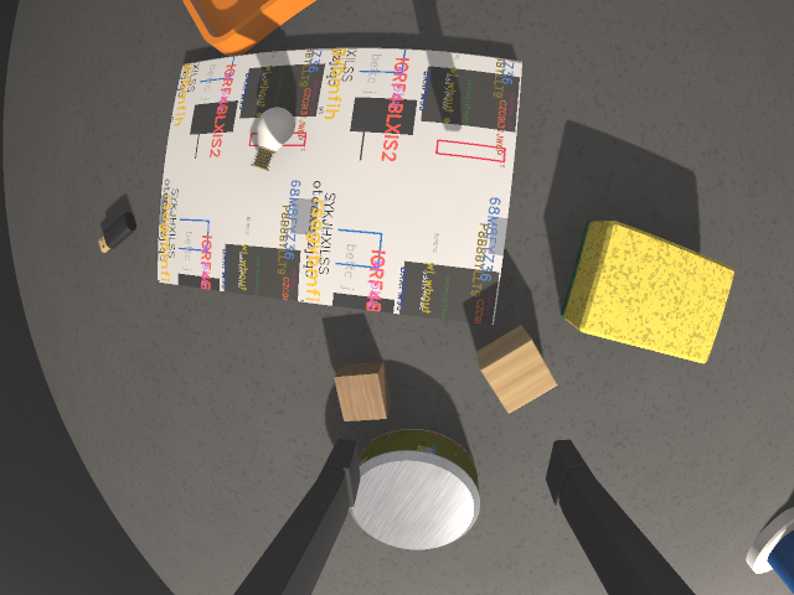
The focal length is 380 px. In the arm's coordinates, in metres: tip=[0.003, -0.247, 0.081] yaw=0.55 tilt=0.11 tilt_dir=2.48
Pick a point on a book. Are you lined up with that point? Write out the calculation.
Book: pixel (345, 180)
Going straight down, the gripper lands at: (452, 369)
Error right in the image ≈ -0.064 m
Error up in the image ≈ 0.111 m
Image right, in the arm's axes = (cos(yaw), sin(yaw)) = (cos(0.55), sin(0.55)) = (0.853, 0.523)
Image up, in the arm's axes = (-sin(yaw), cos(yaw)) = (-0.523, 0.853)
Move = error right * image right + error up * image up = -0.064 * (0.853, 0.523) + 0.111 * (-0.523, 0.853) = (-0.113, 0.061) m
New position = tip + move = (0.003, -0.247) + (-0.113, 0.061) = (-0.110, -0.186) m
Length of the move = sqrt((-0.113)^2 + 0.061^2) = 0.128 m
Lined up (within 0.02 m)? 0.128 >= 0.02, so no
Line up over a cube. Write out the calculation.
Cube: pixel (515, 370)
Going straight down, the gripper lands at: (452, 369)
Error right in the image ≈ 0.033 m
Error up in the image ≈ 0.012 m
Image right, in the arm's axes = (cos(yaw), sin(yaw)) = (cos(0.55), sin(0.55)) = (0.853, 0.523)
Image up, in the arm's axes = (-sin(yaw), cos(yaw)) = (-0.523, 0.853)
Move = error right * image right + error up * image up = 0.033 * (0.853, 0.523) + 0.012 * (-0.523, 0.853) = (0.022, 0.027) m
New position = tip + move = (0.003, -0.247) + (0.022, 0.027) = (0.025, -0.220) m
Length of the move = sqrt(0.022^2 + 0.027^2) = 0.035 m
Lined up already (within 0.02 m)? 0.035 >= 0.02, so no
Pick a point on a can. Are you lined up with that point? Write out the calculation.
Can: pixel (416, 490)
Going straight down, the gripper lands at: (452, 369)
Error right in the image ≈ -0.019 m
Error up in the image ≈ -0.067 m
Image right, in the arm's axes = (cos(yaw), sin(yaw)) = (cos(0.55), sin(0.55)) = (0.853, 0.523)
Image up, in the arm's axes = (-sin(yaw), cos(yaw)) = (-0.523, 0.853)
Move = error right * image right + error up * image up = -0.019 * (0.853, 0.523) + (-0.067) * (-0.523, 0.853) = (0.019, -0.067) m
New position = tip + move = (0.003, -0.247) + (0.019, -0.067) = (0.022, -0.314) m
Length of the move = sqrt(0.019^2 + (-0.067)^2) = 0.070 m
Lined up (within 0.02 m)? 0.070 >= 0.02, so no
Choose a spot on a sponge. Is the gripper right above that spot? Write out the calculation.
Sponge: pixel (646, 291)
Going straight down, the gripper lands at: (452, 369)
Error right in the image ≈ 0.101 m
Error up in the image ≈ 0.058 m
Image right, in the arm's axes = (cos(yaw), sin(yaw)) = (cos(0.55), sin(0.55)) = (0.853, 0.523)
Image up, in the arm's axes = (-sin(yaw), cos(yaw)) = (-0.523, 0.853)
Move = error right * image right + error up * image up = 0.101 * (0.853, 0.523) + 0.058 * (-0.523, 0.853) = (0.056, 0.102) m
New position = tip + move = (0.003, -0.247) + (0.056, 0.102) = (0.059, -0.145) m
Length of the move = sqrt(0.056^2 + 0.102^2) = 0.116 m
Lined up (within 0.02 m)? 0.116 >= 0.02, so no
